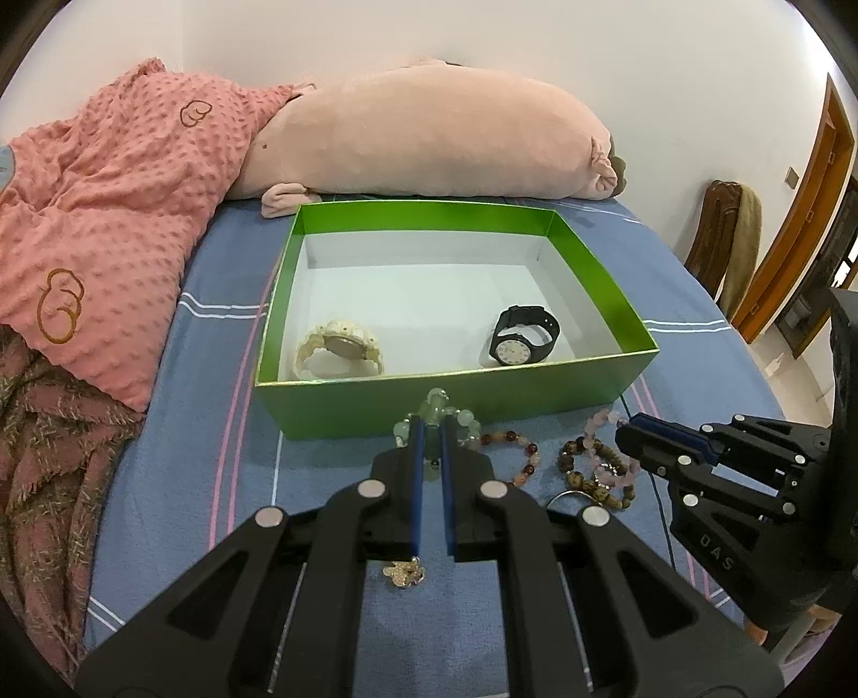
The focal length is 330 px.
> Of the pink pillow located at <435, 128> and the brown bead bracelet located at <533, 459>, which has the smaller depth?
the brown bead bracelet
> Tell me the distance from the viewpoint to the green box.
0.337 metres
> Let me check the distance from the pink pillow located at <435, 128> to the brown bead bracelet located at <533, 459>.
0.411 metres
